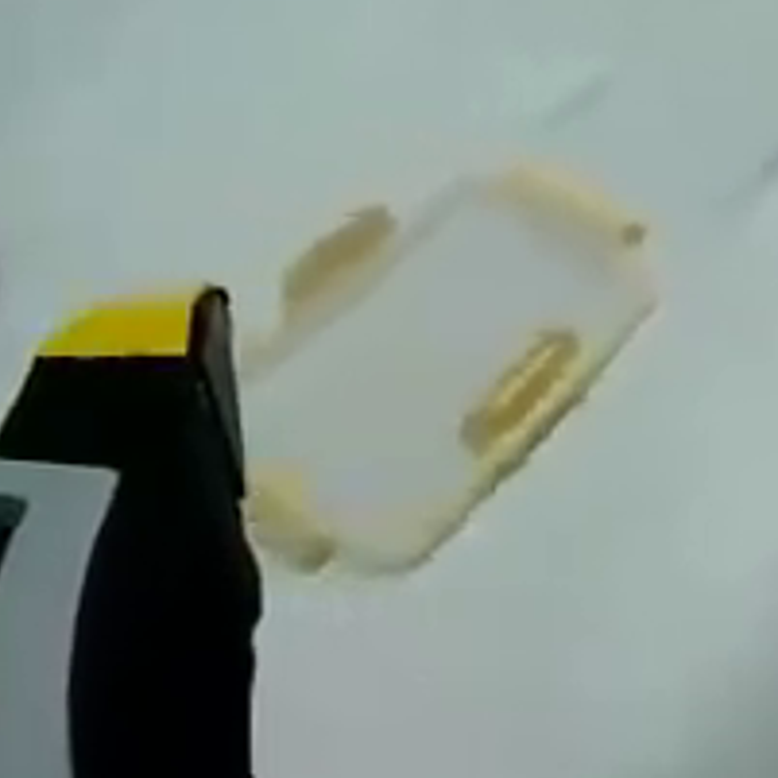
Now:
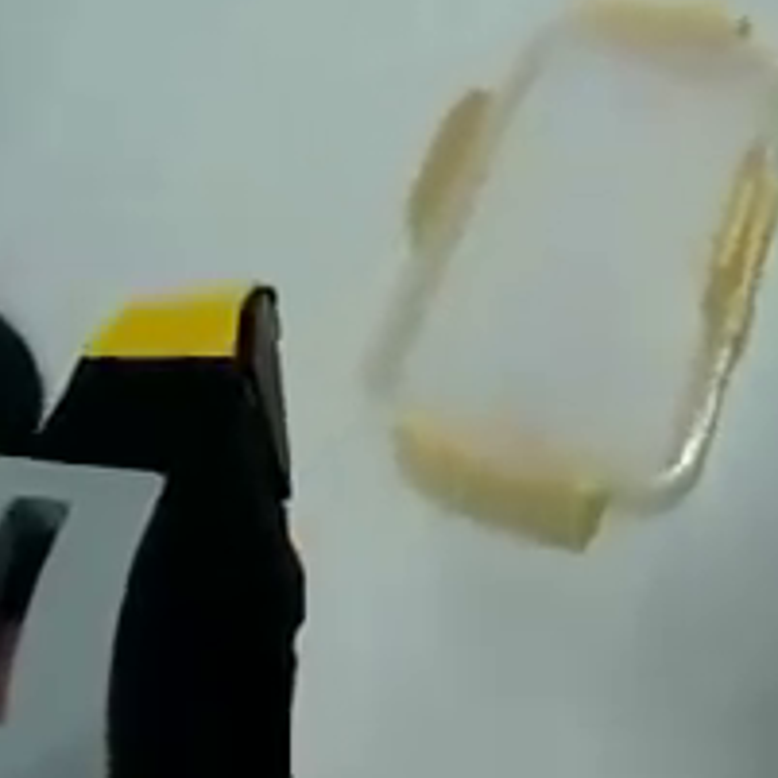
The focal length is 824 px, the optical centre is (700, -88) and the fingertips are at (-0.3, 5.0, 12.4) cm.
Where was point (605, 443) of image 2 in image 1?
[352, 510]
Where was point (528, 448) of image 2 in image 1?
[300, 487]
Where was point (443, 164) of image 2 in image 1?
[332, 257]
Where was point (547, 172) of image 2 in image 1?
[419, 293]
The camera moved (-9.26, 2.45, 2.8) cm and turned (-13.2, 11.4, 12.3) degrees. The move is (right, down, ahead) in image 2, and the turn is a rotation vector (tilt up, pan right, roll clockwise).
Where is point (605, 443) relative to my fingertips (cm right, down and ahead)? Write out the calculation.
In image 1: (352, 510)
Lens distortion: too large to triangulate
Depth by eye ≈ 20.4 cm
Right of the camera ≈ -2.8 cm
Down from the camera ≈ 15.6 cm
From the fingertips = (right, down, depth) - fingertips = (-2.8, 15.6, 20.4) - (-0.3, 5.0, 12.4) = (-2.5, 10.6, 8.0) cm
Between the fingers? no
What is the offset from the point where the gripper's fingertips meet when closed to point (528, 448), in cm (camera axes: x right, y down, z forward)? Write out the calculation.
In image 1: (300, 487)
Lens distortion: too large to triangulate
Depth by eye ≈ 20.2 cm
Right of the camera ≈ -5.1 cm
Down from the camera ≈ 15.8 cm
From the fingertips = (right, down, depth) - fingertips = (-5.1, 15.8, 20.2) - (-0.3, 5.0, 12.4) = (-4.8, 10.8, 7.8) cm
Between the fingers? no
